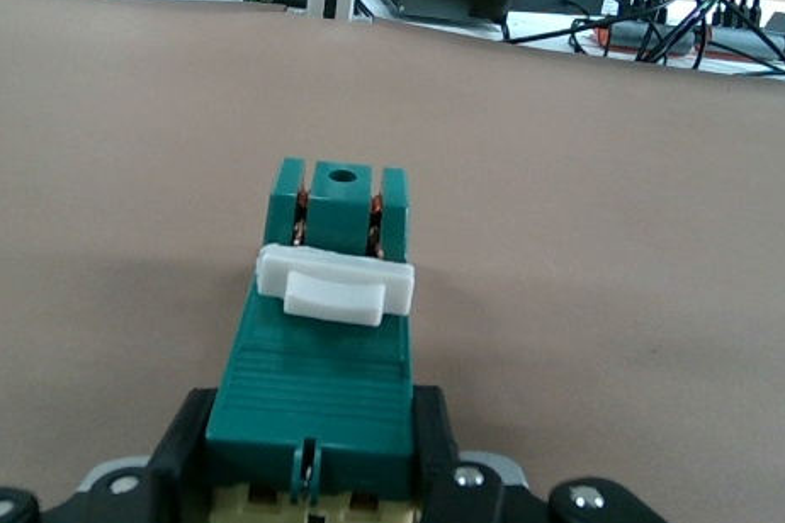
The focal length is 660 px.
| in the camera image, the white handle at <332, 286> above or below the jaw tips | above |
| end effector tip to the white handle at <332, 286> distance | 3.9 cm |
